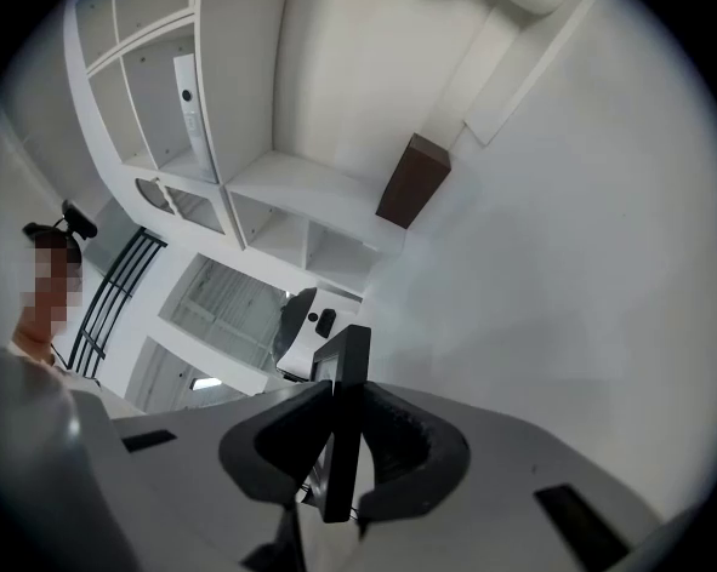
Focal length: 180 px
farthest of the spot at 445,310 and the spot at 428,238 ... the spot at 428,238
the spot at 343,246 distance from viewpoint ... 29.1 inches
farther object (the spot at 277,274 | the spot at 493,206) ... the spot at 277,274
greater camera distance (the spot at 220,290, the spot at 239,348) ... the spot at 239,348
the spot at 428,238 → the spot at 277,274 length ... 51.0 inches
